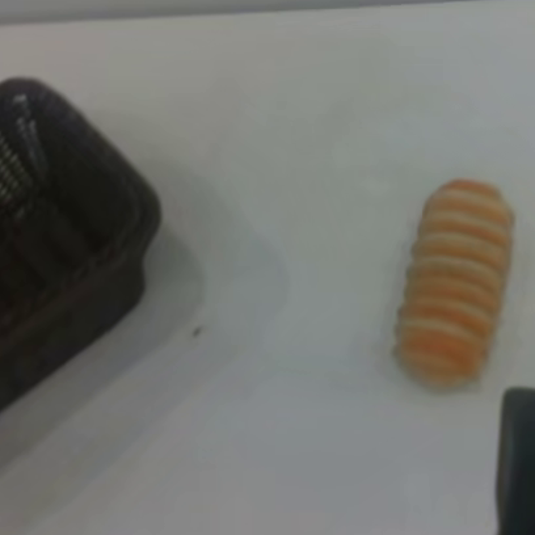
measured depth of the bread @ (454, 281)	48 cm
the bread @ (454, 281) grip opening	6 cm
